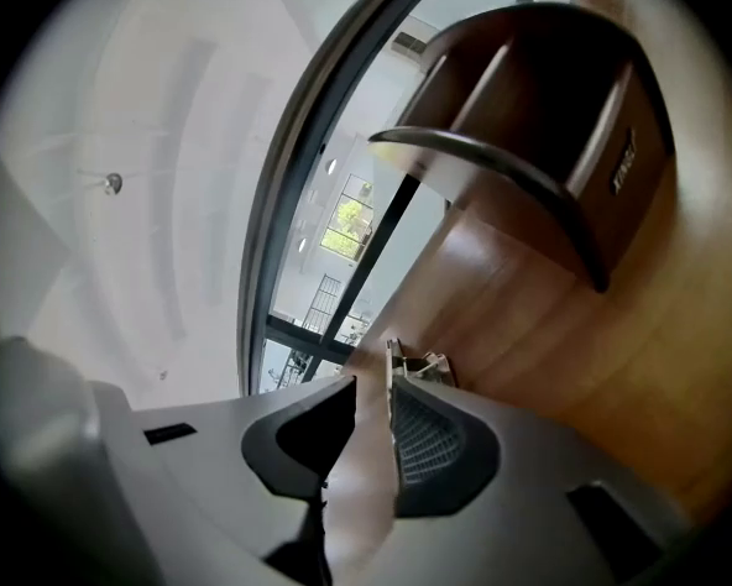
In camera coordinates, the surface at (272, 324) has a depth of 0.504m.
In camera coordinates, the surface at (259, 318) has a depth of 0.441m.
In camera coordinates, the surface at (263, 234) has a depth of 0.317m.
In camera coordinates, the surface at (259, 241) has a depth of 0.325m.
In camera coordinates, the surface at (362, 276) has a depth of 0.418m.
In camera coordinates, the surface at (286, 334) has a depth of 0.513m.
